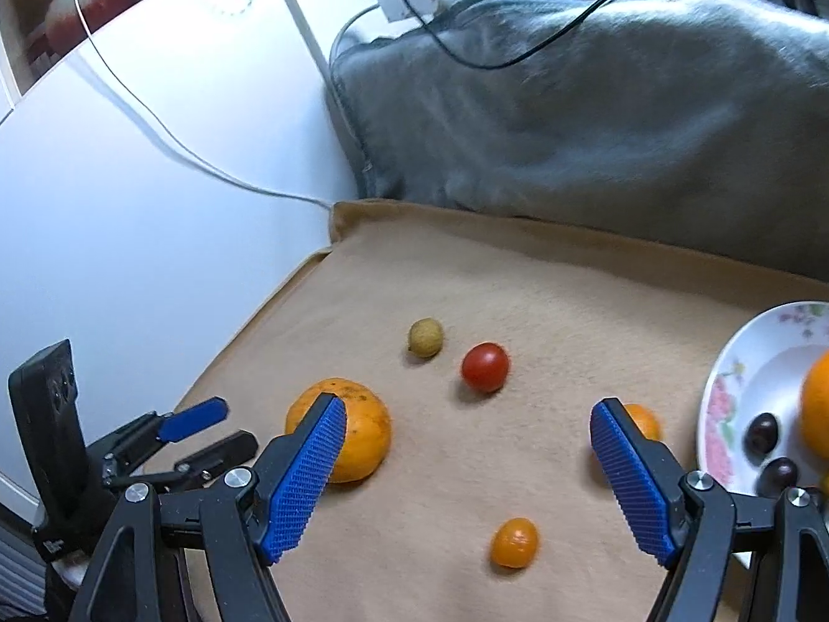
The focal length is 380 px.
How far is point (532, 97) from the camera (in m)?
0.240
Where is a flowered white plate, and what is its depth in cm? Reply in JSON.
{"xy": [758, 374], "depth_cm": 17.4}
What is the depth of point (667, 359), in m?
0.221
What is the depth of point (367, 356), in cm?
30.9
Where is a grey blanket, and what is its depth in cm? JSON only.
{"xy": [713, 119], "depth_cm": 16.9}
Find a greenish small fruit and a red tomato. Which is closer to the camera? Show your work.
Greenish small fruit: at (426, 335), depth: about 28.0 cm
Red tomato: at (485, 366), depth: about 24.1 cm
Comparison: 24.1 < 28.0
Answer: red tomato
